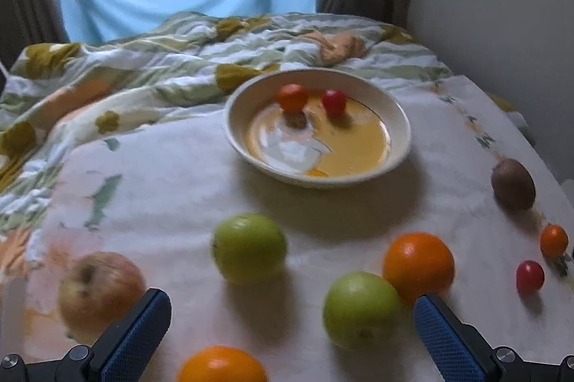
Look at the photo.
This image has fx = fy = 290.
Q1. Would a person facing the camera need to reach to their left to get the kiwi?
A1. Yes.

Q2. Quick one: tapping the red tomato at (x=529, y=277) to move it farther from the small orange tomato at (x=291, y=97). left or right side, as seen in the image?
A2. Left.

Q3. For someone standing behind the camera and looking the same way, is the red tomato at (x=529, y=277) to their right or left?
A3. Right.

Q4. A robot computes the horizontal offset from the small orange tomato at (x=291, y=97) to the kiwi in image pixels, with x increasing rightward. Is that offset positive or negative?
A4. Positive.

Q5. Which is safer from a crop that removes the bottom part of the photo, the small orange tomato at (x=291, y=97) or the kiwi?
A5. The small orange tomato.

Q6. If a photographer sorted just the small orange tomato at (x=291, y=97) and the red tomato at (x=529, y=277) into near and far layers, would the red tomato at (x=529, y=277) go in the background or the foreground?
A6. The foreground.

